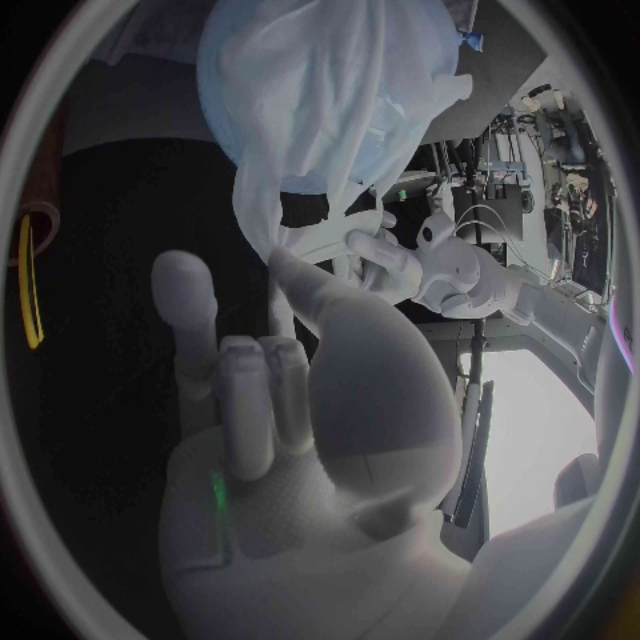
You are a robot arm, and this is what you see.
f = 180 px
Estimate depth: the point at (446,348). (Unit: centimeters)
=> 222.6 cm
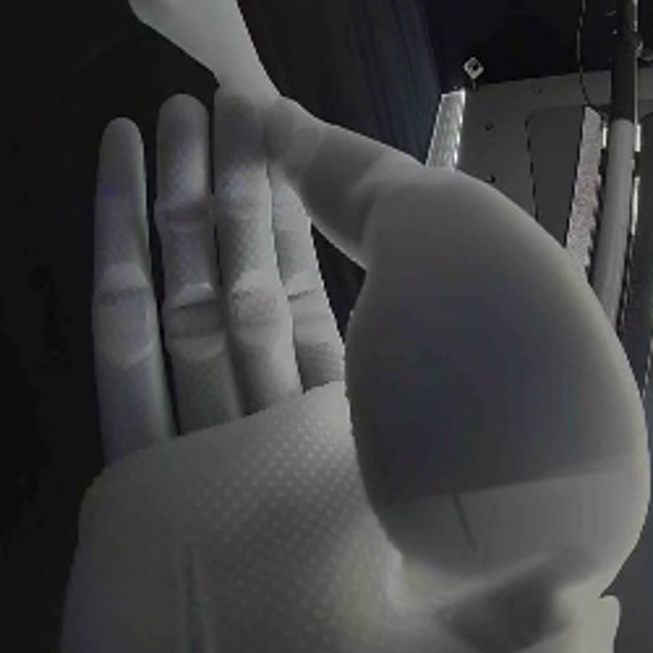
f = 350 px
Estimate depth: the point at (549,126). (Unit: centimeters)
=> 203.8 cm
